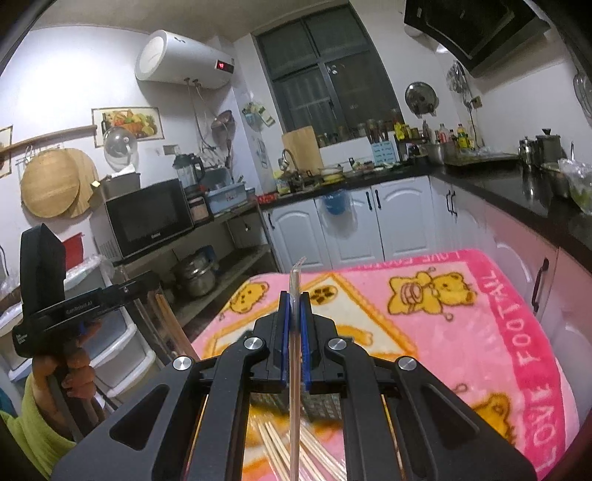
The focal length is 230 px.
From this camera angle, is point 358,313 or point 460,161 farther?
point 460,161

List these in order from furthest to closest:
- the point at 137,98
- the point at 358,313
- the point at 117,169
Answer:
the point at 137,98 → the point at 117,169 → the point at 358,313

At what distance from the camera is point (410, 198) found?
133.9 centimetres

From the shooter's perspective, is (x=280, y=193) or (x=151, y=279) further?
(x=280, y=193)

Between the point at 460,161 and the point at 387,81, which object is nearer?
the point at 460,161

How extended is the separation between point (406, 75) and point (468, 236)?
1607mm

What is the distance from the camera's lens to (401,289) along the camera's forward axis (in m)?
0.50

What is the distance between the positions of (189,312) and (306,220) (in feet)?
3.37

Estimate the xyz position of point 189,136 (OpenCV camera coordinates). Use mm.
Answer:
(-850, -874, 1575)

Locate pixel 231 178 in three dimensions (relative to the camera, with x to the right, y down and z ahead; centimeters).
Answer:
(-50.2, -51.4, 172.2)

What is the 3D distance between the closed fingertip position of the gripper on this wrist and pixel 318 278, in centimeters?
57.4

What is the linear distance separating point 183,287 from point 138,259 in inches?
15.23

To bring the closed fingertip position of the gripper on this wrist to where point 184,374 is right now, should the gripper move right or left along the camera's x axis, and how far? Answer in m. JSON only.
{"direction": "left", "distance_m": 0.036}

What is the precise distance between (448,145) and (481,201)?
33.28 inches

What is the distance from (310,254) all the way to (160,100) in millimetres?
1741

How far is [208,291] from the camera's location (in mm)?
1193

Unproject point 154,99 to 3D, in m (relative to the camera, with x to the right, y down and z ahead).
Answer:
(-1.062, -1.094, 1.230)

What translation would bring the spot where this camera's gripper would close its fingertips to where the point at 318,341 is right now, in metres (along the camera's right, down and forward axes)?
(0.008, 0.001, -0.048)

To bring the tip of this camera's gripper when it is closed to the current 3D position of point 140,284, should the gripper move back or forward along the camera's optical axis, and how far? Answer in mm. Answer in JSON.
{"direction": "forward", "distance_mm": 46}

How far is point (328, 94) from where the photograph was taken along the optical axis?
1866 mm

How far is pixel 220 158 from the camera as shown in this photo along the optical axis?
1.90 meters

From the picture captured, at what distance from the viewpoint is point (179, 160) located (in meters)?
1.15

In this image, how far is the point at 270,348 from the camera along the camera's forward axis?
7.8 centimetres

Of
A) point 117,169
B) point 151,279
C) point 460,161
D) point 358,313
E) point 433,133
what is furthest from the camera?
point 433,133

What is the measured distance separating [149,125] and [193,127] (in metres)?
0.44

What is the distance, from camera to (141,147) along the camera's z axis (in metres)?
1.18

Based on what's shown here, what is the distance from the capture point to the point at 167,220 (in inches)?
36.68
